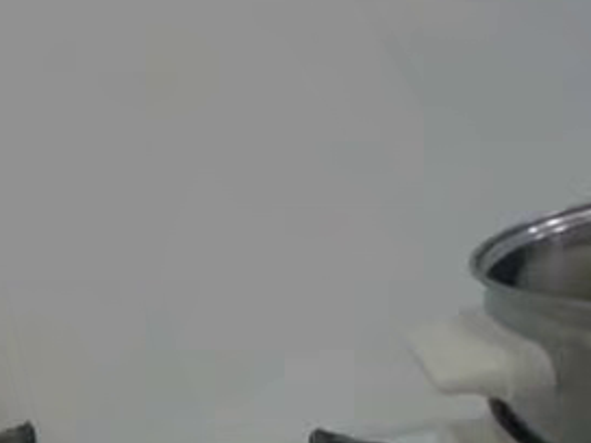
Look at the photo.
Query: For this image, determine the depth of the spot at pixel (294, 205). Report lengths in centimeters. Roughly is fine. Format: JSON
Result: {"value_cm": 68}
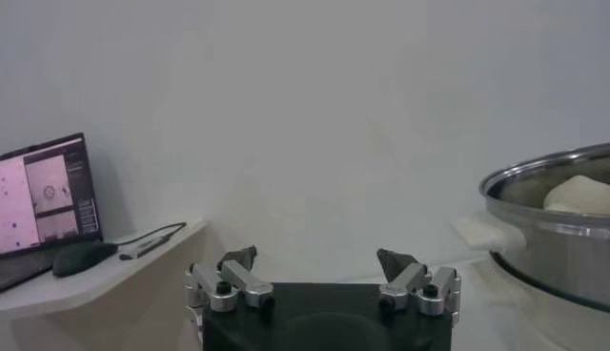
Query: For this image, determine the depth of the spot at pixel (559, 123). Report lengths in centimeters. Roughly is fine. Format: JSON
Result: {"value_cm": 59}
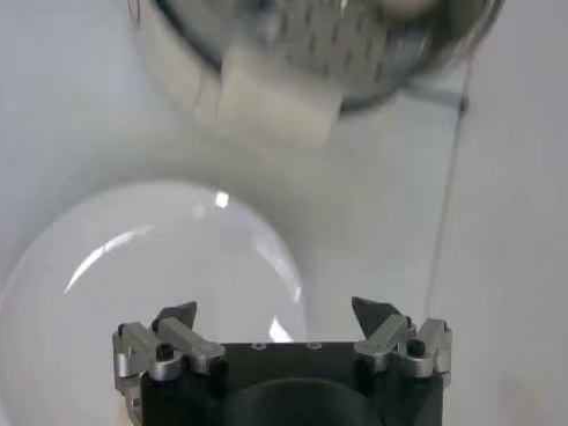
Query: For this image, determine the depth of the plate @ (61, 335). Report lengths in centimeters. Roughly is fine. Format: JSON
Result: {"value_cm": 35}
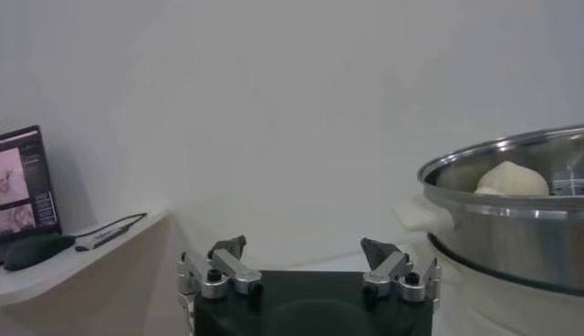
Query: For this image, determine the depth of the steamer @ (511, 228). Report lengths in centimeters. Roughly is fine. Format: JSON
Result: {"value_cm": 23}
